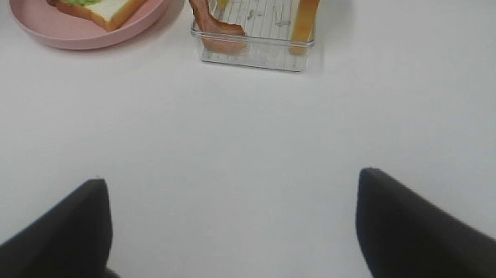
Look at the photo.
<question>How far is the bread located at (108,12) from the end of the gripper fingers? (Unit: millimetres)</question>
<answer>429</answer>
